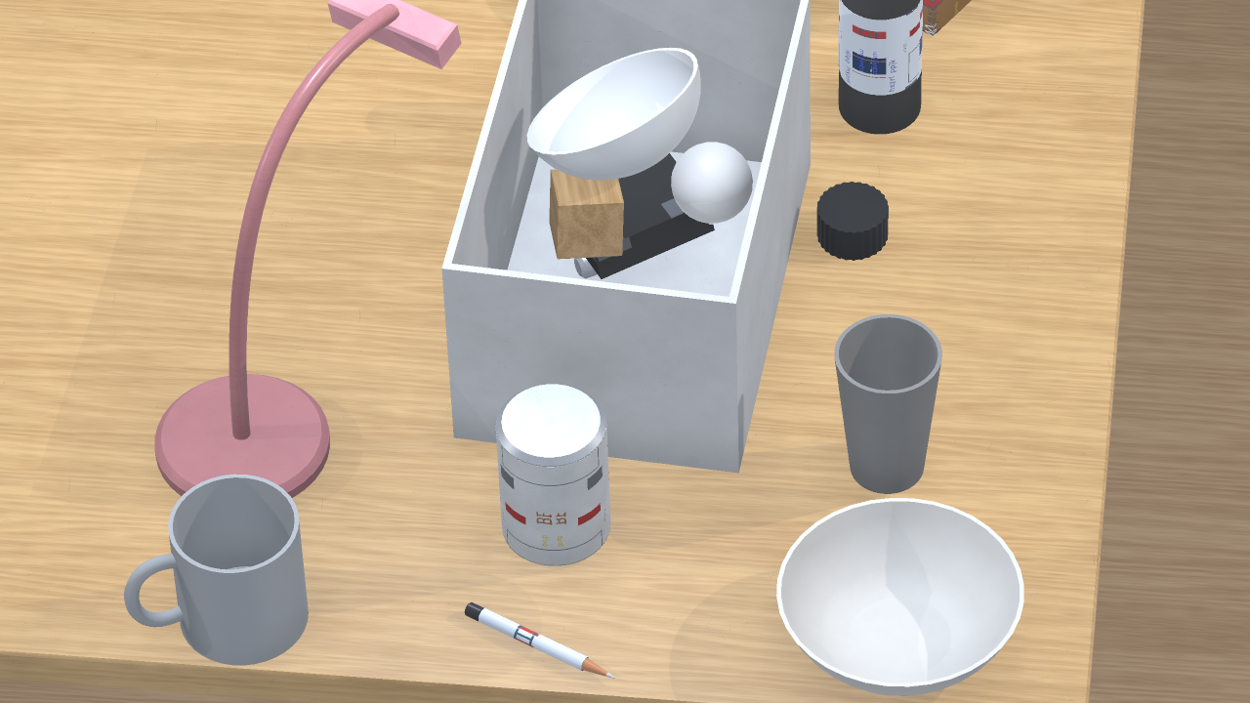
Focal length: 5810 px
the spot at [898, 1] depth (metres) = 4.1
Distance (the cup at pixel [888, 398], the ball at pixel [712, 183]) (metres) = 0.2
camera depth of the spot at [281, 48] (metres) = 4.3
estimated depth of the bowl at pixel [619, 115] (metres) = 4.1
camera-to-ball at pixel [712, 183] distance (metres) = 4.0
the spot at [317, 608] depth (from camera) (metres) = 3.9
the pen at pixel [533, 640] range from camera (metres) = 3.9
